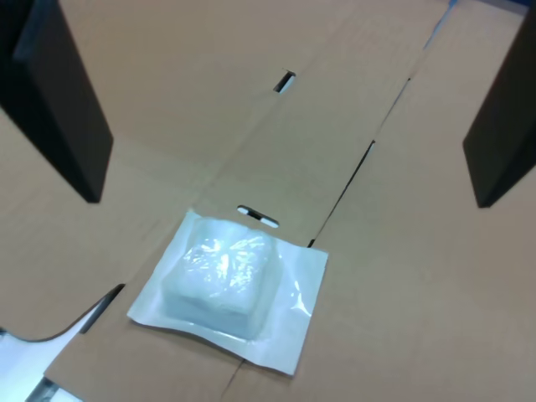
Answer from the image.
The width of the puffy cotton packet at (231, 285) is fifty-nine millimetres.
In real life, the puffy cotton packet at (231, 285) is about eighty-seven millimetres long.
